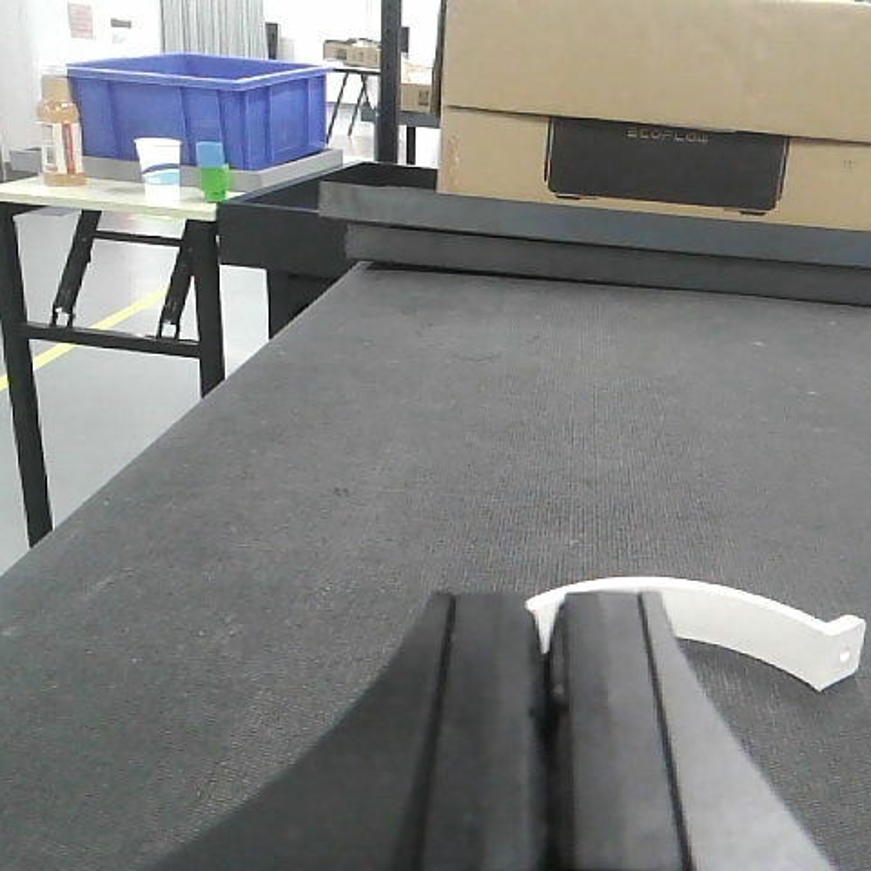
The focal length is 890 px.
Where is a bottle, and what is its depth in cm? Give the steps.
Position in the image: (60, 117)
Edges: (53, 71), (65, 185)
Span in pixels = sqrt((65 - 53)**2 + (185 - 71)**2) = 115 px
Actual span ~ 17.2 cm
Distance = focal length * actual span / span in pixels = 890 * 17.2 / 115 = 133.1 cm
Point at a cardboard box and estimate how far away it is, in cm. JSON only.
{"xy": [563, 109], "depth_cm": 90.4}
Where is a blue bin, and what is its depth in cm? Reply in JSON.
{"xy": [262, 107], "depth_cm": 150.5}
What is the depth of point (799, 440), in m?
0.60
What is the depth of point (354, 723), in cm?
8.4
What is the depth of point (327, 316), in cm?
79.0
